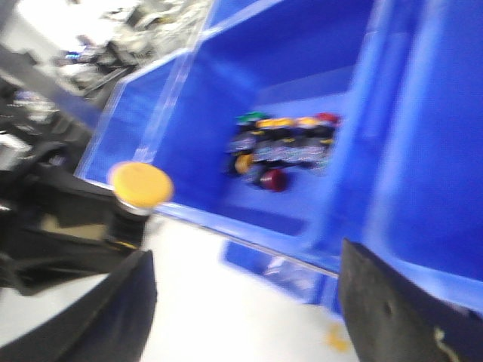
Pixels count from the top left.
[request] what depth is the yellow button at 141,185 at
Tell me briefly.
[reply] That's 23.5 cm.
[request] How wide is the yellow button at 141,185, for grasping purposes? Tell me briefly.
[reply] Approximately 3.8 cm.
